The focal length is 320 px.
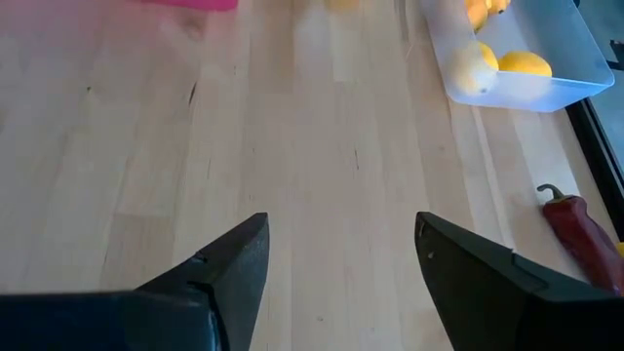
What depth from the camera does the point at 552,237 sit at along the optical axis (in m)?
0.34

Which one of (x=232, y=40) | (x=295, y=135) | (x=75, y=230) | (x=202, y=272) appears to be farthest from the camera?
(x=232, y=40)

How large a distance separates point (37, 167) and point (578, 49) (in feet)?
1.99

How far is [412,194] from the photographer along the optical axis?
31.9cm

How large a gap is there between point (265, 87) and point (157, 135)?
11.5 centimetres

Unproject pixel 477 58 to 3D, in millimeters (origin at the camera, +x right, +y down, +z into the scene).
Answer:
(176, -122, 333)

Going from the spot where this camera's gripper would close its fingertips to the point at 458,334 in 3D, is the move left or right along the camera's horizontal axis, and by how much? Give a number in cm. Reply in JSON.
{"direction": "right", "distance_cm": 2.7}

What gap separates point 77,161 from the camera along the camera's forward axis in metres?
0.26

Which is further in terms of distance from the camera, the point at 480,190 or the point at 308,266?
the point at 480,190

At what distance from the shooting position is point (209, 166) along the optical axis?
280 millimetres

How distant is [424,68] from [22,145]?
0.41 m

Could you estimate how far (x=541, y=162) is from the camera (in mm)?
380

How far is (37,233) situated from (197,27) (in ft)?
0.79

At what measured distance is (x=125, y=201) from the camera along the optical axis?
0.25 metres

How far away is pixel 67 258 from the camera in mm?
228

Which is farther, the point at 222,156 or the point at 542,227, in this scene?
the point at 542,227

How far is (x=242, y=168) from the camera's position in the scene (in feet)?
0.94

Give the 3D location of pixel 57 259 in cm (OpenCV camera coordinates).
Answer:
(-18.2, 6.2, 22.6)

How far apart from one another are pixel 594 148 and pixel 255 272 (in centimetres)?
48.6

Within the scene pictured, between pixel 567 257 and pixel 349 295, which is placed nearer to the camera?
pixel 349 295

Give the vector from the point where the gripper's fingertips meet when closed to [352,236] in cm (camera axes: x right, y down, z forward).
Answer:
(2.7, 3.7, 17.7)

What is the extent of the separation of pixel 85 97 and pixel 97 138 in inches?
1.74

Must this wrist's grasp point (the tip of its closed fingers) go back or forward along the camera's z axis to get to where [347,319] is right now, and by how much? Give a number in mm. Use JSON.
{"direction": "forward", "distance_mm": 148}

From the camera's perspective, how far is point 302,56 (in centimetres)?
35.6

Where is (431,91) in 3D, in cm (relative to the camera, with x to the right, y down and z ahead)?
(14.6, -10.0, 38.3)

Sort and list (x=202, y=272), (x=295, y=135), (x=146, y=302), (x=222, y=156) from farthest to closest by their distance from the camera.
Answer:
1. (x=295, y=135)
2. (x=222, y=156)
3. (x=202, y=272)
4. (x=146, y=302)

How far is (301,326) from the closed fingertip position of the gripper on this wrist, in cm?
17.1
